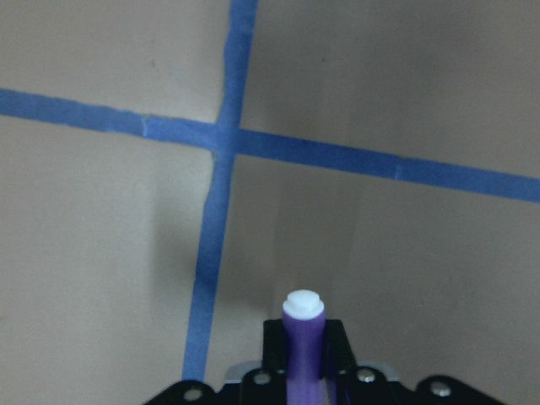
Point (180, 115) nearer to the lens than point (341, 363)?
Answer: No.
